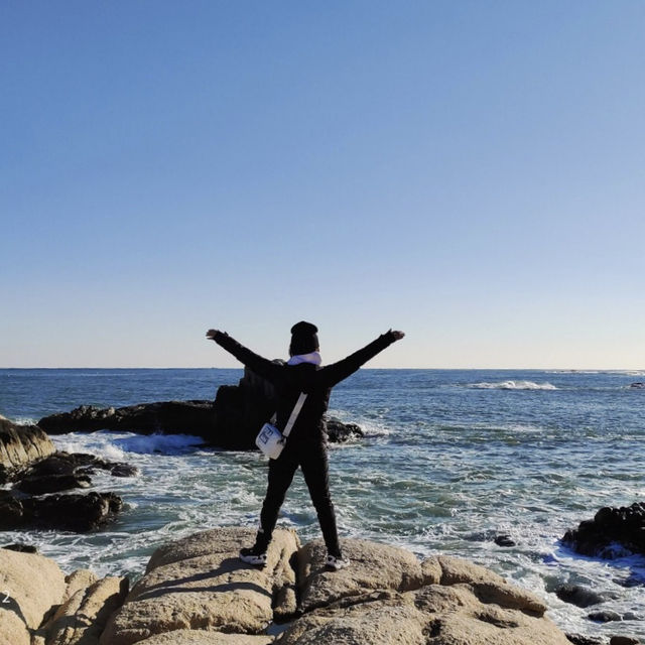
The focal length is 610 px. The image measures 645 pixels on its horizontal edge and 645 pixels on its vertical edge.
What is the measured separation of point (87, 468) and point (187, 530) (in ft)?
29.7

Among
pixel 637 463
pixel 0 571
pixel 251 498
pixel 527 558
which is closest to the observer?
pixel 0 571

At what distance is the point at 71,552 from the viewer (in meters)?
11.0

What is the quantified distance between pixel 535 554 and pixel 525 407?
37.5 meters

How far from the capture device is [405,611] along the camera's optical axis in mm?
4398

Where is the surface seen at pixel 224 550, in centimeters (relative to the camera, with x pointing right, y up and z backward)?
(-103, -239, -635)

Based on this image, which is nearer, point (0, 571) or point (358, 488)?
point (0, 571)

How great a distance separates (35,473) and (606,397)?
2101 inches

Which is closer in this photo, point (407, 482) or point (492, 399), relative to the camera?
point (407, 482)

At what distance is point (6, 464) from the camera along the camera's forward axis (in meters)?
18.4

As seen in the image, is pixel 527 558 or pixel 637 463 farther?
pixel 637 463

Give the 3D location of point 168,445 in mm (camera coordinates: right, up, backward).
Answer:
(-6561, -5270, -25922)

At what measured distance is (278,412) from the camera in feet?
18.9

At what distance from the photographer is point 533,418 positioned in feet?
120

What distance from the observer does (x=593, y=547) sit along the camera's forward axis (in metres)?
10.9

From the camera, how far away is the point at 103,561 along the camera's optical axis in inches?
405

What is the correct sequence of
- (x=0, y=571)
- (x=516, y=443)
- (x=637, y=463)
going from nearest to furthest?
(x=0, y=571), (x=637, y=463), (x=516, y=443)

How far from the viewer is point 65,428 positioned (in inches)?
1187

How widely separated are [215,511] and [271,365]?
9.27m

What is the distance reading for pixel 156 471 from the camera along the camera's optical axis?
19953mm

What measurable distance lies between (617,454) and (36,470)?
19.8 m

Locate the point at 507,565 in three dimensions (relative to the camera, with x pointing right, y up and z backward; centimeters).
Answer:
(306, -403, -1005)

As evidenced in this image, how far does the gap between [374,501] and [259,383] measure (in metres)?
13.5
